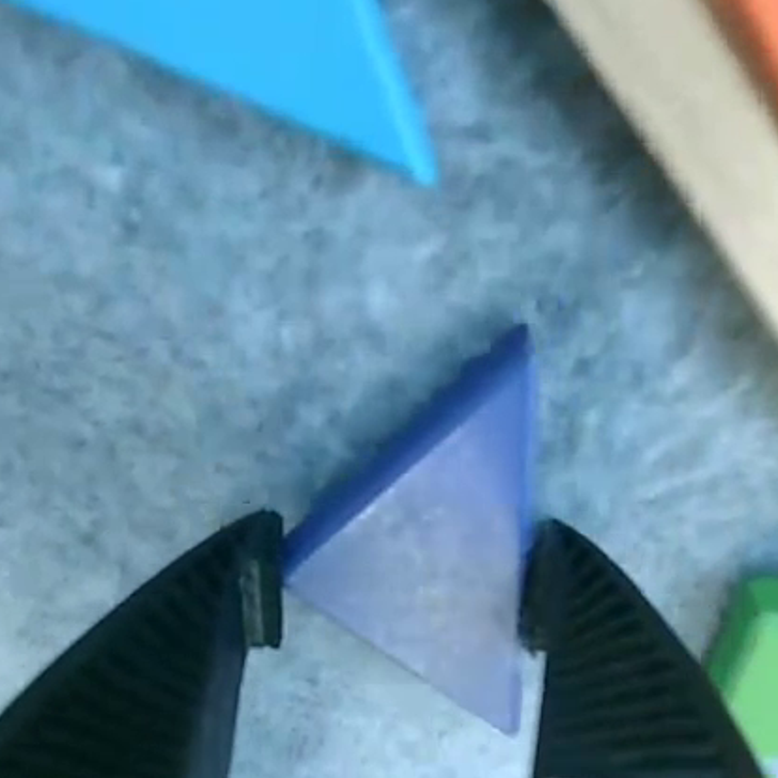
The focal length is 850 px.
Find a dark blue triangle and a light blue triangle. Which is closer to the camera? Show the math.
Dark blue triangle: at (435, 534), depth ≈ 10.5 cm
Light blue triangle: at (226, 15), depth ≈ 7.4 cm
Compare the depths: 7.4 < 10.5
Closer to the camera: light blue triangle
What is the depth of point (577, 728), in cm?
8.7
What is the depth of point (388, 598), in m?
0.111
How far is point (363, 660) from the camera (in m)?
0.139
